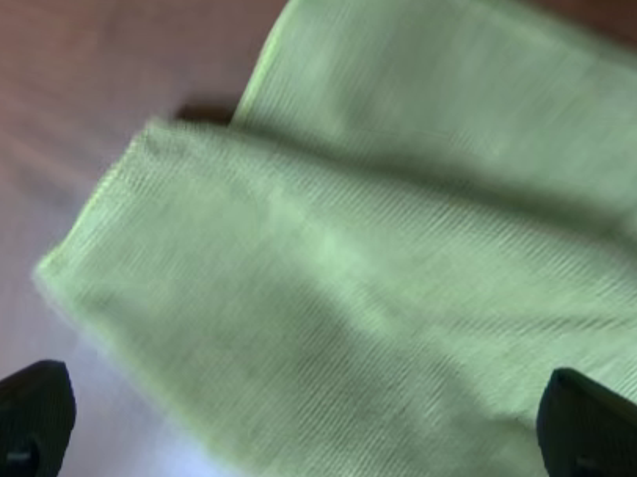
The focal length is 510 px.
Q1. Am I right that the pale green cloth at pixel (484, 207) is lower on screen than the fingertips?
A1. no

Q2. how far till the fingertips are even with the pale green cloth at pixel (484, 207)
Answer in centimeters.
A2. roughly 9.4 centimeters

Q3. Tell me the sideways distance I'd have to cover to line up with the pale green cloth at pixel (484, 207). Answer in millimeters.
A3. right: 66 millimeters

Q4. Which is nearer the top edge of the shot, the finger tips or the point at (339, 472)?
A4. the finger tips

